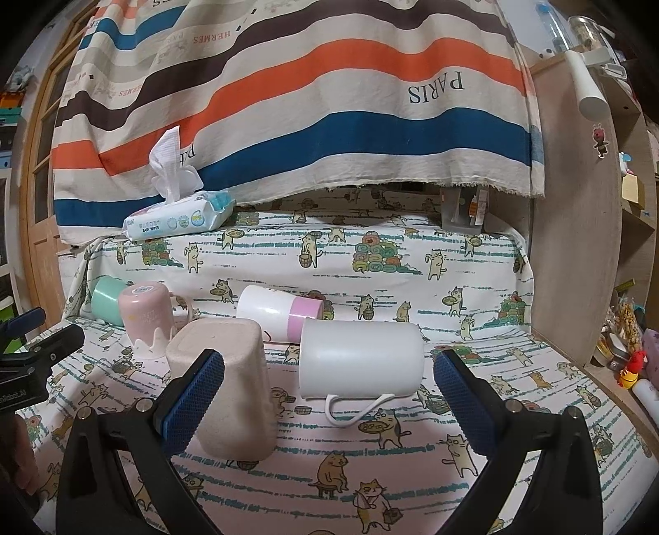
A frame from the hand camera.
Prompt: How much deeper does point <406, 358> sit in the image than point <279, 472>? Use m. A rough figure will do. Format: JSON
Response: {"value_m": 0.06}

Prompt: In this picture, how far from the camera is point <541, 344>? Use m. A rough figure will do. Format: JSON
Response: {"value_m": 0.30}

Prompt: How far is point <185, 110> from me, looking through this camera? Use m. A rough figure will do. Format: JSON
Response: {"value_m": 0.37}

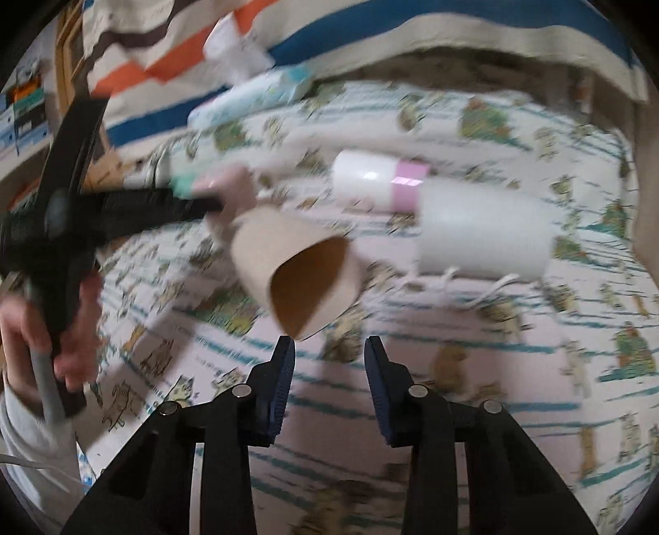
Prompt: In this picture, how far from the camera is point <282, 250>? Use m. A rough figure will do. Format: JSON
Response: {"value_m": 0.15}

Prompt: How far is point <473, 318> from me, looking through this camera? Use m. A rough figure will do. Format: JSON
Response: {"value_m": 0.17}

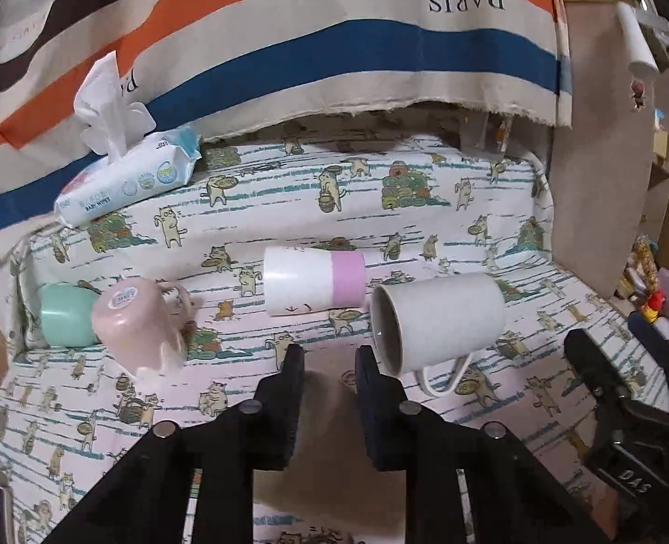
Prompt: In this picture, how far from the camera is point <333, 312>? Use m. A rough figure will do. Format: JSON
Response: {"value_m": 0.33}

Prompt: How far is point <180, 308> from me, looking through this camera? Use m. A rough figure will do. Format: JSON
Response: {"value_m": 0.34}

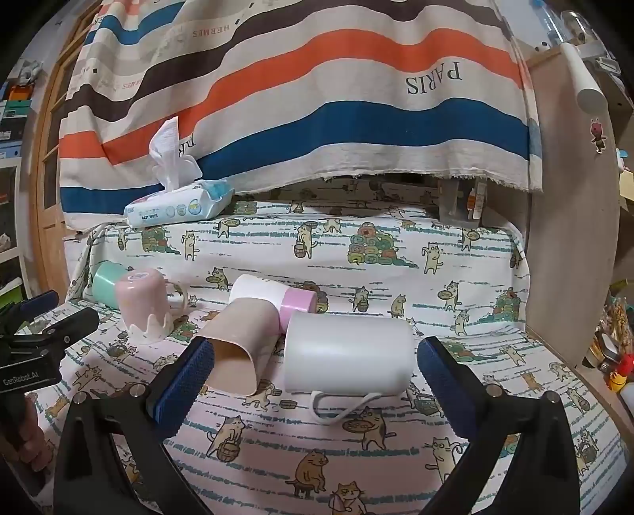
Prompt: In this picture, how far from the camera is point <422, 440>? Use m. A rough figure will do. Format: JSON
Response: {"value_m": 0.16}

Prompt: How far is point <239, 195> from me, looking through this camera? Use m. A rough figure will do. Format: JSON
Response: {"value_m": 0.47}

